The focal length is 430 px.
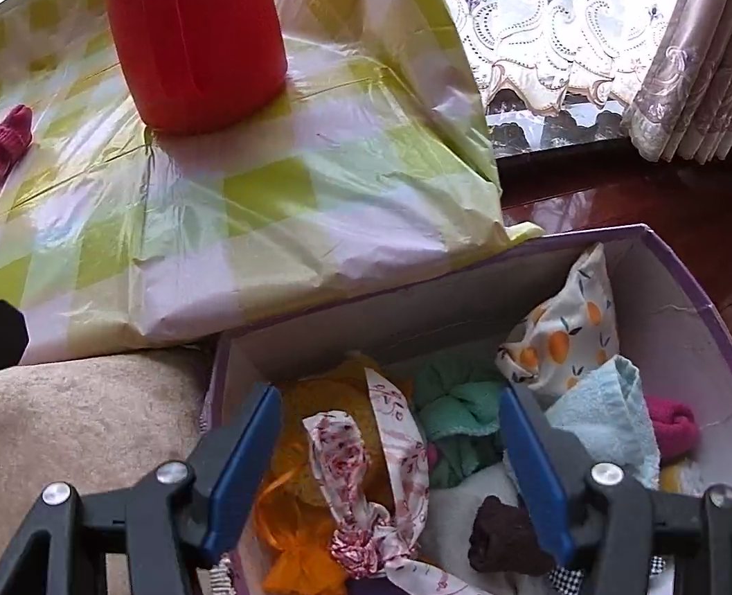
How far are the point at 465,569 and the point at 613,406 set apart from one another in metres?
0.132

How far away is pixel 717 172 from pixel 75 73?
5.867 feet

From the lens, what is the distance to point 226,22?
9.04 inches

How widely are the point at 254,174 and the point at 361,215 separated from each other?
8.3cm

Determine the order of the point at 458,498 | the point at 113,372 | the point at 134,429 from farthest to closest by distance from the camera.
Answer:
the point at 458,498 → the point at 113,372 → the point at 134,429

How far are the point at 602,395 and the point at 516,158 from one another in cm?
96.0

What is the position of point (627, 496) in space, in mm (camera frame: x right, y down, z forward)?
(49, 39, 64)

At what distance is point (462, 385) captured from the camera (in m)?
0.271

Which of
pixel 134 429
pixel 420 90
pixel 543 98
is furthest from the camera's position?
pixel 543 98

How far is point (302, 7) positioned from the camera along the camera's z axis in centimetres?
36.2

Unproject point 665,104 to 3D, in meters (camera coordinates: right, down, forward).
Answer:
(0.775, -0.500, 0.822)

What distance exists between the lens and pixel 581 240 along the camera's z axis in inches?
10.11

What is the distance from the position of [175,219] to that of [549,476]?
0.249 metres

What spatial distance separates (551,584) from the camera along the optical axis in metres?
0.211

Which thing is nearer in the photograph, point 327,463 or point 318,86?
point 327,463

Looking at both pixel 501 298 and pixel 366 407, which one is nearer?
pixel 366 407

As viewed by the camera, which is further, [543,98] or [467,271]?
[543,98]

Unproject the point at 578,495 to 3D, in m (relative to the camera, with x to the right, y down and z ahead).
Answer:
(0.040, 0.039, 0.069)

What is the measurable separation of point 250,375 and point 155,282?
0.277ft

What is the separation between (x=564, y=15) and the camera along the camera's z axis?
0.733 metres

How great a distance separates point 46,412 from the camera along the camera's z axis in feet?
0.486

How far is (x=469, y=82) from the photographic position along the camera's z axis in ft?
0.911

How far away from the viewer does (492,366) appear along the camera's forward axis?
0.927 feet
